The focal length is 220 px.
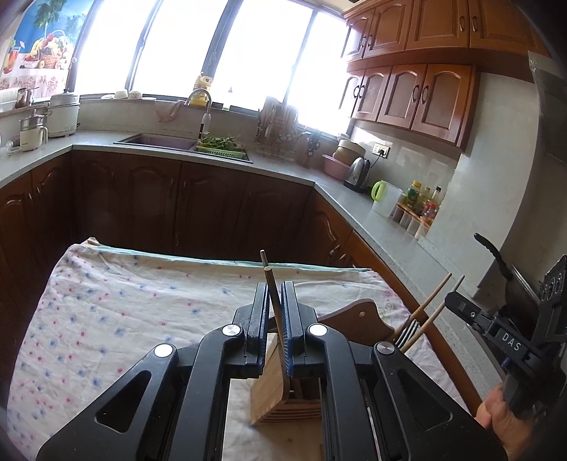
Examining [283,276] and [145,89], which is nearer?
[283,276]

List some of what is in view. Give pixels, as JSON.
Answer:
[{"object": "windows", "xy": [246, 50]}]

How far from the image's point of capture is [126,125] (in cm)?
119.3

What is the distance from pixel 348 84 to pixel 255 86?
0.742m

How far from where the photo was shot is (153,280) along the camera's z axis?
34.4 cm

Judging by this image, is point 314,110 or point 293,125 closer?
point 293,125

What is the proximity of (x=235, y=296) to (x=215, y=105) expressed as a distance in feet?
4.927

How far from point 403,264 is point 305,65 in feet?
5.701

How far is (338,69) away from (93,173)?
77.68 inches

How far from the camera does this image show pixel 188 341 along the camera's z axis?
270 millimetres

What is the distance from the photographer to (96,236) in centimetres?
101.9

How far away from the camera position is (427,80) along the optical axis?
0.727m

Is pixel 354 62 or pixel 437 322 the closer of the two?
pixel 437 322

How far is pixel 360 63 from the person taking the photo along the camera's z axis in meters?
1.149

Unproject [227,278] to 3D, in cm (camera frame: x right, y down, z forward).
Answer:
(-10.7, 9.2, 41.1)

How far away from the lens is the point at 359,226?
80.3 centimetres

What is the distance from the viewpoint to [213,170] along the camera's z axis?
1.047 metres

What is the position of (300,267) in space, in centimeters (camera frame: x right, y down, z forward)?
(3.9, 8.7, 51.3)
